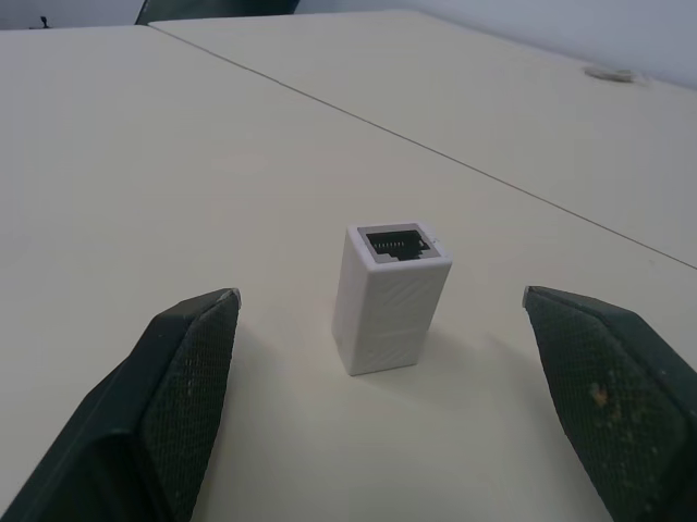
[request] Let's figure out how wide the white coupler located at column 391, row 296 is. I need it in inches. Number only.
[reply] 1.0
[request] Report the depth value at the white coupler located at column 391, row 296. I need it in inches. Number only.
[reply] 3.7
